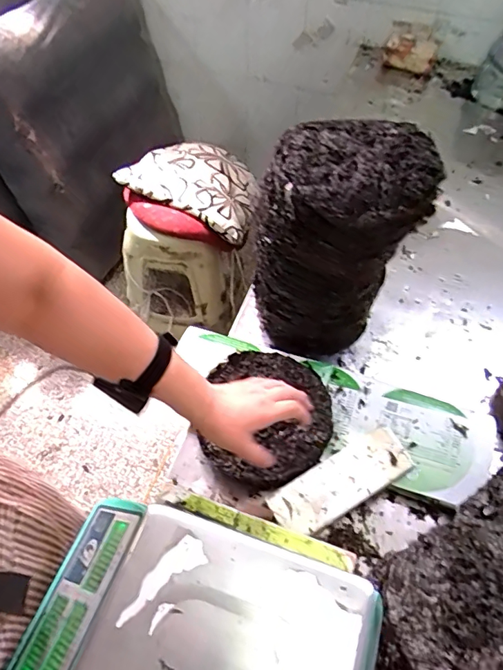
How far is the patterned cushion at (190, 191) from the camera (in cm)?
130.0
